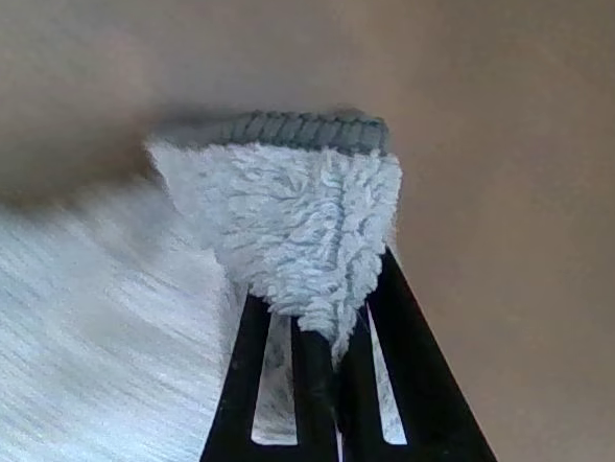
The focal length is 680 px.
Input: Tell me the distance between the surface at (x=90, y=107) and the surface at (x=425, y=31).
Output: 9.9 cm.
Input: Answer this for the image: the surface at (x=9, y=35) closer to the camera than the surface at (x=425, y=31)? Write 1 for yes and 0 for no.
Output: 1
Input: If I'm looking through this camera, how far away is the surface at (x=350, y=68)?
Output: 19.9 cm.
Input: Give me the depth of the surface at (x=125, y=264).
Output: 18.6 cm.
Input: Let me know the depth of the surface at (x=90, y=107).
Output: 17.9 cm.
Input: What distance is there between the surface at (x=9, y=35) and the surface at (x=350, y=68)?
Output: 9.2 cm.
